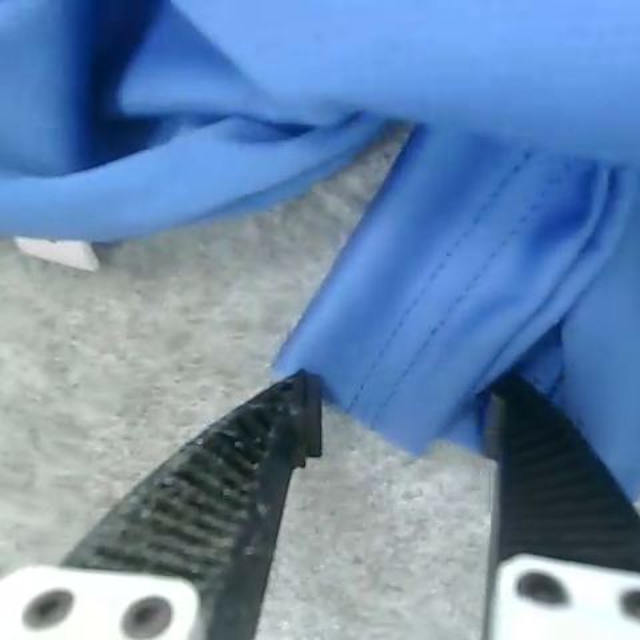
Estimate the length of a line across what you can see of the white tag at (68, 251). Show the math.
Real span ≈ 1.6 cm
Endpoints: (15, 238), (98, 259)
Span in pixels = sqrt((98 - 15)^2 + (259 - 238)^2) = 86 px
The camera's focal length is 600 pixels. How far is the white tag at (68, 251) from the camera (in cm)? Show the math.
Depth = focal length * real span / span in pixels = 600 * 1.6 / 86 = 11.2 cm
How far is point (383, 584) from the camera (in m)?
0.14
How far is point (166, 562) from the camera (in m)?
0.08
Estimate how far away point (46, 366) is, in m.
0.13
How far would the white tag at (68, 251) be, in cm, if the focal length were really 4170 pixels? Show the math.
Depth = focal length * real span / span in pixels = 4170 * 1.6 / 86 = 77.6 cm
